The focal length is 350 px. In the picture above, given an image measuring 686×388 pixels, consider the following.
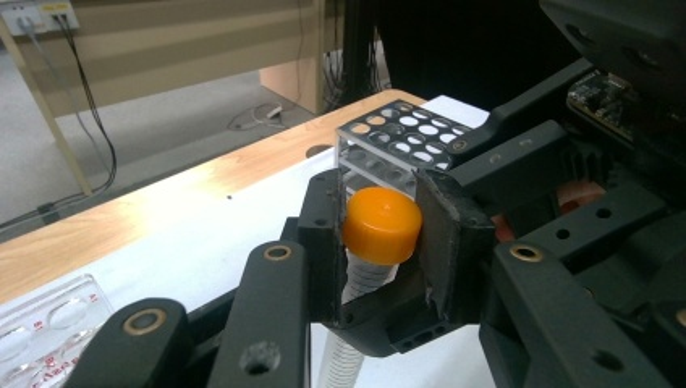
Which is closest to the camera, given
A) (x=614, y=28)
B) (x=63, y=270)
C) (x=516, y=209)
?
(x=614, y=28)

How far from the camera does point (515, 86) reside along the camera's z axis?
1.060 metres

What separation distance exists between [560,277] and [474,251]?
1.6 cm

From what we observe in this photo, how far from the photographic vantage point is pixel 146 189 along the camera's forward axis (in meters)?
0.397

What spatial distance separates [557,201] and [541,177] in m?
0.016

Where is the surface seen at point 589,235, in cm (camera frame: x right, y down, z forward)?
(5.8, 1.0, 8.2)

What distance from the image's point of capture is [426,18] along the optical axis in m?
1.222

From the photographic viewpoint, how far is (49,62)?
110.1cm

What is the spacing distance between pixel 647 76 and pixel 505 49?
1120mm

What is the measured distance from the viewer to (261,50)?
153.9 centimetres

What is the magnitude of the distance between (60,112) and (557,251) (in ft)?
5.008

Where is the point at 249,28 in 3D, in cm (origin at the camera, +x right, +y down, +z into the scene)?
(-38.4, -69.0, 145.5)

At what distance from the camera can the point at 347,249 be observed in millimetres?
96

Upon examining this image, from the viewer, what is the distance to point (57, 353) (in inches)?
6.38

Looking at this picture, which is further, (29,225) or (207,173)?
(29,225)

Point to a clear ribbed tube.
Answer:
(364, 283)

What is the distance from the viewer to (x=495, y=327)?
72 mm

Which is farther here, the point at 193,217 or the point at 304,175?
the point at 304,175
